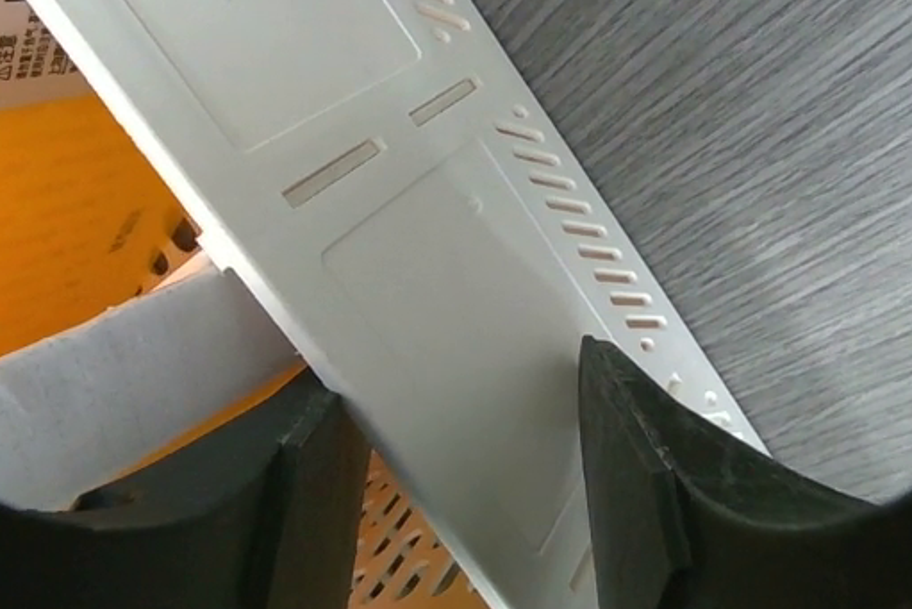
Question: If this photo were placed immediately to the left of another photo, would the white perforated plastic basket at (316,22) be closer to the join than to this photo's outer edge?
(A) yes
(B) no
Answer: B

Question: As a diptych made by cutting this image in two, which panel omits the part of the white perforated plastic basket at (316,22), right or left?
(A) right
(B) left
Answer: A

